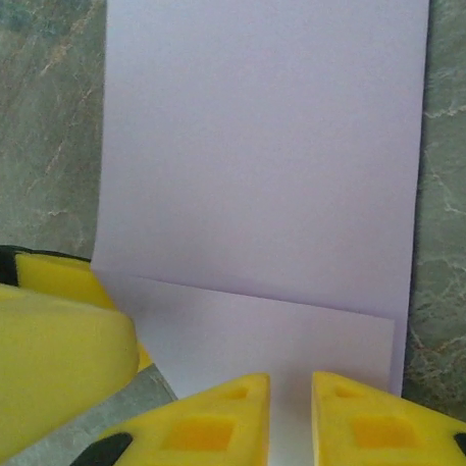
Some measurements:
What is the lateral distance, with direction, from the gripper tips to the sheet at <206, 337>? Left by 2.7 centimetres
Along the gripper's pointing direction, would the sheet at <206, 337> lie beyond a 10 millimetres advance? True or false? True
